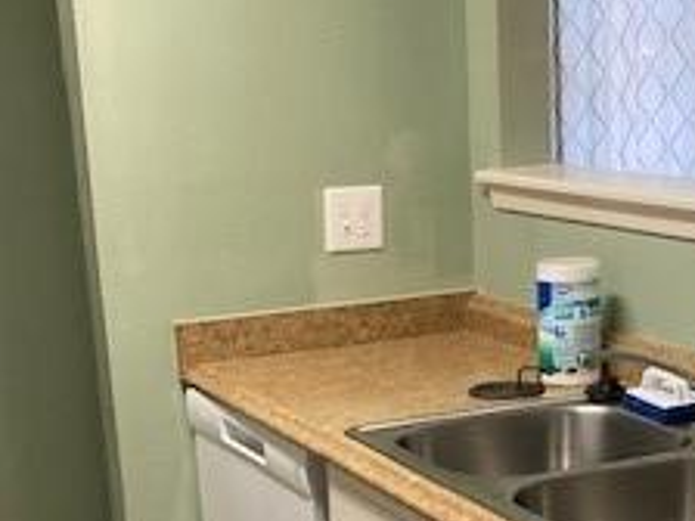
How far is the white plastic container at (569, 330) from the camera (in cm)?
258.6
